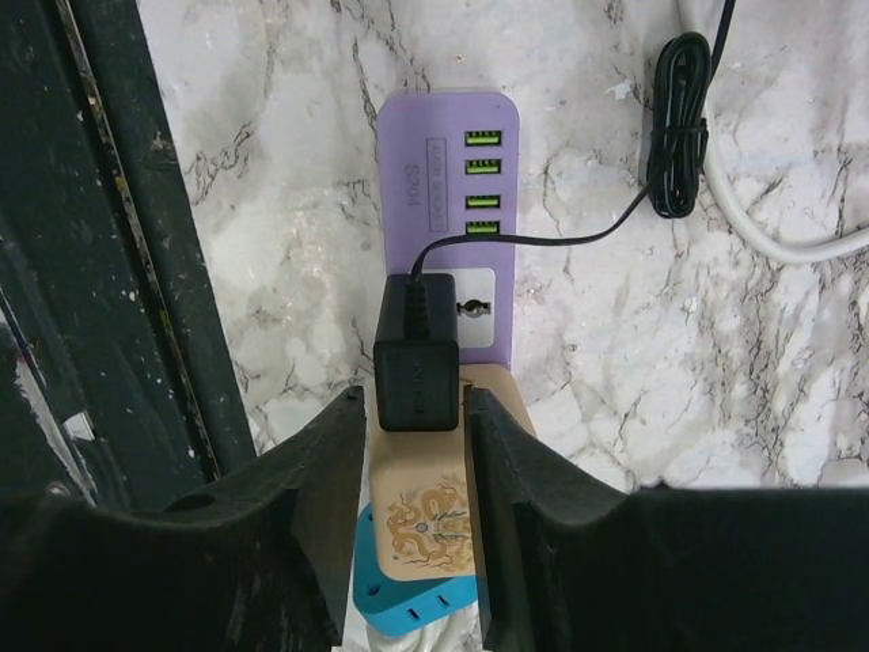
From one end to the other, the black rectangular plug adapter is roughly 5 cm.
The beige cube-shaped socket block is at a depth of 17 cm.
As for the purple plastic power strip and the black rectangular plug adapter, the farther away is the purple plastic power strip.
